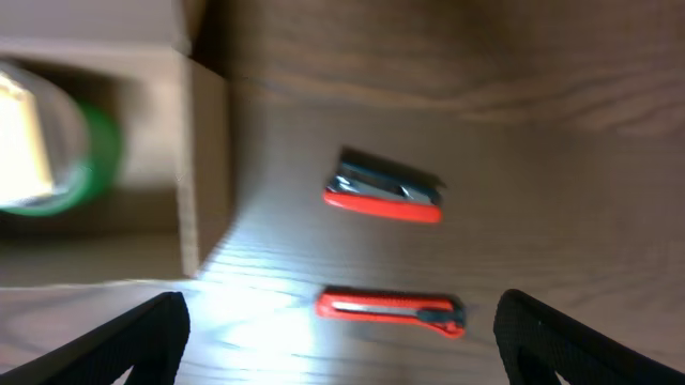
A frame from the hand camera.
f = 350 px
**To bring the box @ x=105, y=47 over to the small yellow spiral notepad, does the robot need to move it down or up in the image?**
down

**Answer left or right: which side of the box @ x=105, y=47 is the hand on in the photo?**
right

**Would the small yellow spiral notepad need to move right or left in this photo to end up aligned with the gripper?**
right

